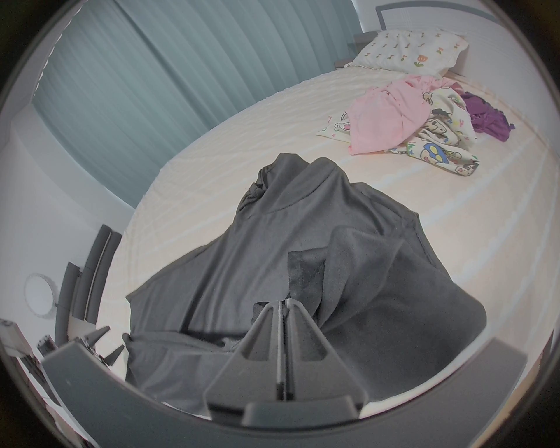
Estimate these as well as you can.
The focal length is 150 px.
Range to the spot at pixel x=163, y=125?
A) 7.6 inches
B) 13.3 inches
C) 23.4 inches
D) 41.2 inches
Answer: D
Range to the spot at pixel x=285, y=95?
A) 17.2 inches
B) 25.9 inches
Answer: B
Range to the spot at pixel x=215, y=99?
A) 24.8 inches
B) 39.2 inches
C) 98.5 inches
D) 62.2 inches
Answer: B
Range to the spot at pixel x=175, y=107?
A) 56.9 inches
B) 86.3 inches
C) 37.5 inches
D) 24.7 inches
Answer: C
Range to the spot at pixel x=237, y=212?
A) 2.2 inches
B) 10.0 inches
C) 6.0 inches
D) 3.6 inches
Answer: B
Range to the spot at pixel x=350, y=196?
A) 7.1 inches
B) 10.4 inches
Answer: A
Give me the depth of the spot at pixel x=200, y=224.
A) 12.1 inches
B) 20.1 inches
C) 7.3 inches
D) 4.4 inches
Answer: A
